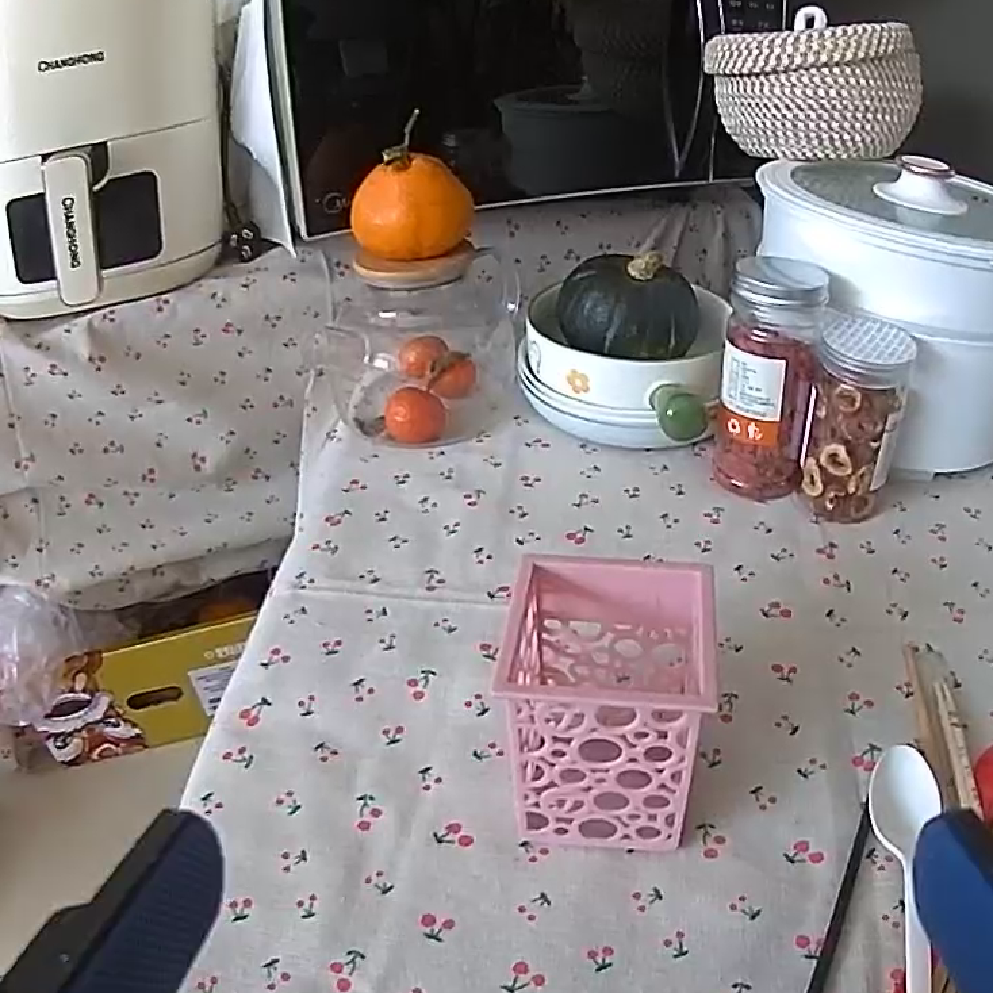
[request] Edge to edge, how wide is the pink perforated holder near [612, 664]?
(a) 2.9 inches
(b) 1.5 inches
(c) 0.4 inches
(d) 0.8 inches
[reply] a
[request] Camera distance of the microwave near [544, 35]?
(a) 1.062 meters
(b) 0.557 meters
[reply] b
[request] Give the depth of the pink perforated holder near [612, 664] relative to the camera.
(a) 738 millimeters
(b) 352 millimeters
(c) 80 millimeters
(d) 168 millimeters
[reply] b
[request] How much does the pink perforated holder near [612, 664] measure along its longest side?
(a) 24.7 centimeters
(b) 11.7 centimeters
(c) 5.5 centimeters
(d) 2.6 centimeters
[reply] b
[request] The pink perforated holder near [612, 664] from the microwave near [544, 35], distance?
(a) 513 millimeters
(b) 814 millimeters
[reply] a
